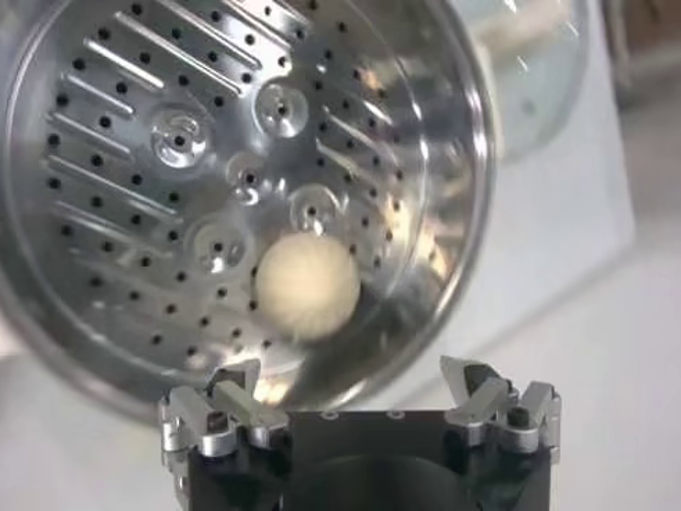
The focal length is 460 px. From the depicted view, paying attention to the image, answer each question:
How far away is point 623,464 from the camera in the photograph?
0.423m

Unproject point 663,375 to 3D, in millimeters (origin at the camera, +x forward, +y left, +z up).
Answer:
(503, -356, -132)

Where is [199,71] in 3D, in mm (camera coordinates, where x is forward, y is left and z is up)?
(289, 90, 116)

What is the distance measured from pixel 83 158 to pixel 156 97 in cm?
5.7

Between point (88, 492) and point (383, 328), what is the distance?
344 millimetres

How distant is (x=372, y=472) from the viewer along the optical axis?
13.2cm

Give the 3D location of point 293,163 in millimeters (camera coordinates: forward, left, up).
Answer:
(325, 34, 65)

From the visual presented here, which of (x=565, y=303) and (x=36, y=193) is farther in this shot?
(x=565, y=303)

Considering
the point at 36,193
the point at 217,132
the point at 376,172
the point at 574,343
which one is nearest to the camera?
the point at 36,193

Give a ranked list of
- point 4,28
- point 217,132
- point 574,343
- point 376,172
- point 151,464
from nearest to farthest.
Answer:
point 4,28
point 217,132
point 376,172
point 151,464
point 574,343

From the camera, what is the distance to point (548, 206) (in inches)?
24.63

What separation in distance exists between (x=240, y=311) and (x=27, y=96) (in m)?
0.181

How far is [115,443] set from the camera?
43.7 centimetres

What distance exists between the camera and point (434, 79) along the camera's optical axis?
1.041 ft

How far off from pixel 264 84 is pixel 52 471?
0.401 meters

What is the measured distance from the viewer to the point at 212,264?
311 mm

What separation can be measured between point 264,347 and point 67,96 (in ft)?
0.667

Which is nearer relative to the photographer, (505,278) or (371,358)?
(371,358)

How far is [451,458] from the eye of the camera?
0.468ft

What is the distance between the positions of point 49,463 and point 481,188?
0.450m

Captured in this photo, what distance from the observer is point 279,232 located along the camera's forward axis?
327 mm

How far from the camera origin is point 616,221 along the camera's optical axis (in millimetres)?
689

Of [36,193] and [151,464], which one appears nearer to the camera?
[36,193]
